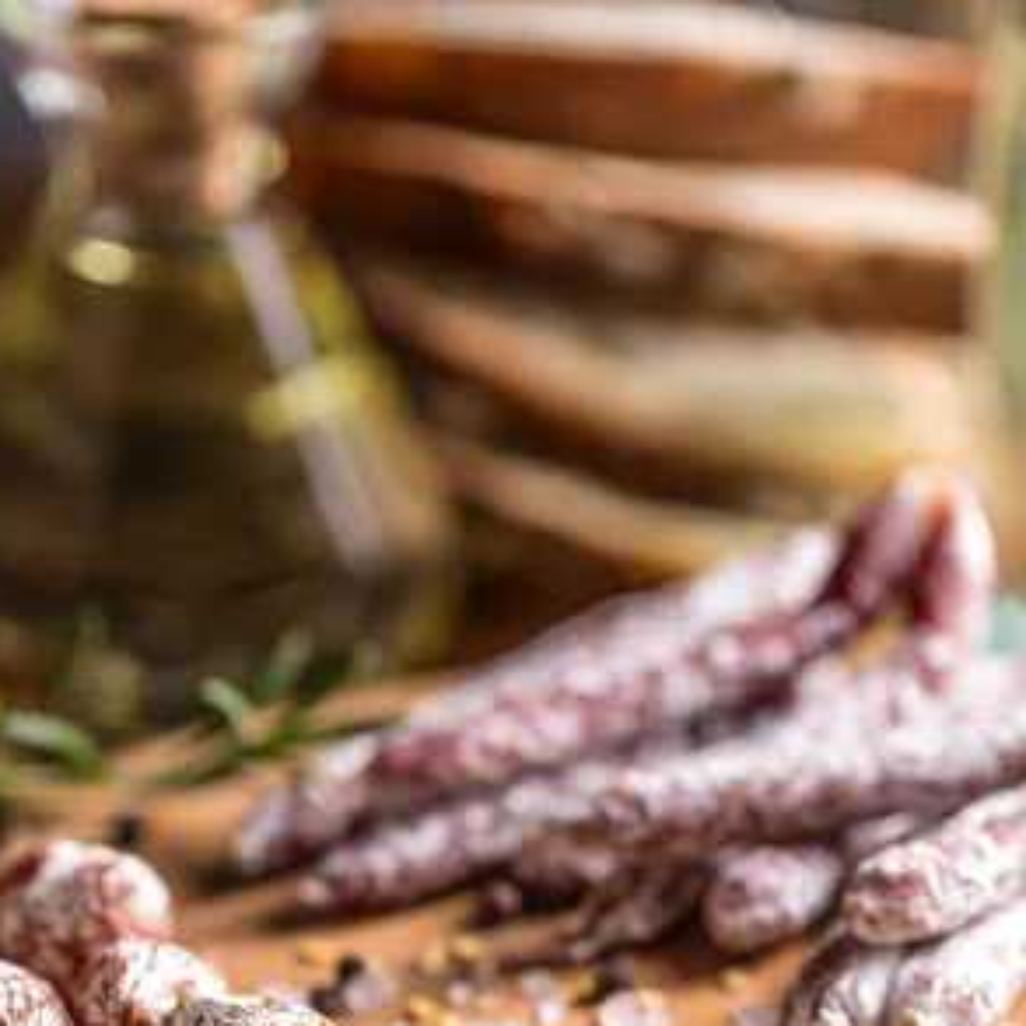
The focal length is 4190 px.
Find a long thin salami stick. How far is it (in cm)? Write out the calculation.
Position in the image: (635, 667)
Edge pixels: (236, 849), (964, 527)
Apparent span = √((964 - 236)² + (849 - 527)²) = 796 px
Real span ≈ 11.6 cm
Depth = focal length × real span / apparent span = 4190 × 11.6 / 796 = 61.1 cm
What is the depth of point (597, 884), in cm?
58.5
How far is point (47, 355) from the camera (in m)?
0.718
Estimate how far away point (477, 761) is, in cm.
59.6
